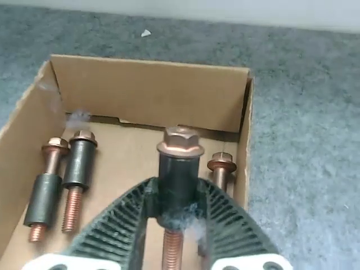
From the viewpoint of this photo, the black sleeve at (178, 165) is 10.4cm away.
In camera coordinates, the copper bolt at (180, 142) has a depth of 10.4cm.
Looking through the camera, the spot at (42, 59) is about 27.0cm away.
